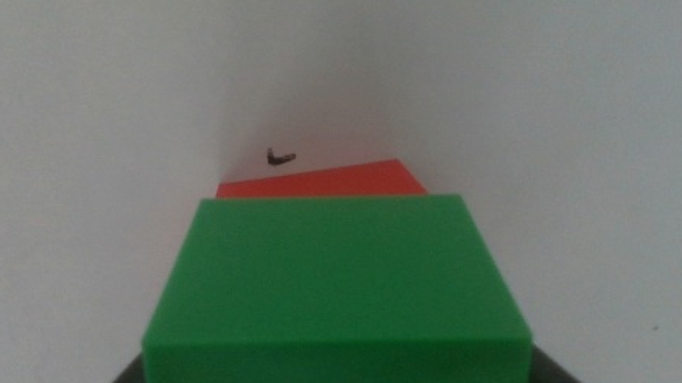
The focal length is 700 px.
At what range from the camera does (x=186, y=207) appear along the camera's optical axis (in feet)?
0.617

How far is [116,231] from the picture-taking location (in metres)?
0.187

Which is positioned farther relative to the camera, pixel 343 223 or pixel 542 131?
pixel 542 131

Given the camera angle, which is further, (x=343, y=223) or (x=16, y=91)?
(x=16, y=91)

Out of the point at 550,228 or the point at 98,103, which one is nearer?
the point at 98,103

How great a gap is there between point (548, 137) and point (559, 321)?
0.176 feet

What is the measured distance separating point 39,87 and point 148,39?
0.099ft

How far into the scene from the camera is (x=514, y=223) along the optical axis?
0.198m

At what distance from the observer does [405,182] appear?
18.7cm

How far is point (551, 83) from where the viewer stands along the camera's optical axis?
192mm

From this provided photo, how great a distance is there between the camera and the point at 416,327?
0.346ft

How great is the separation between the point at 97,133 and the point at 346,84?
0.066 m

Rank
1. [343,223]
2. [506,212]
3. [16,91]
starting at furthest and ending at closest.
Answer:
[506,212] > [16,91] > [343,223]

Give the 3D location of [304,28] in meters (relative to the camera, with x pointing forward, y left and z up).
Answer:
(0.182, 0.009, 0.042)

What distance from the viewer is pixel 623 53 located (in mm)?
192

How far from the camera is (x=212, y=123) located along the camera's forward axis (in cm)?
18.4

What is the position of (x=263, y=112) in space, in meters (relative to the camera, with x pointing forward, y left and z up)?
(0.185, 0.020, 0.021)

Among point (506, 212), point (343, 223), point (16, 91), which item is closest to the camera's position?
point (343, 223)

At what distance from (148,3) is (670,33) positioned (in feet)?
0.446

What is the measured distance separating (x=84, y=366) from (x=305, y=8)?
0.377ft

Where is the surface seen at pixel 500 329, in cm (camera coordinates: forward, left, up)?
(10.6, -2.4, -2.1)

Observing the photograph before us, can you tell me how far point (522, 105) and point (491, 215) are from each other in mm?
31

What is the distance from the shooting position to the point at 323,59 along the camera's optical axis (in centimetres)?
18.4
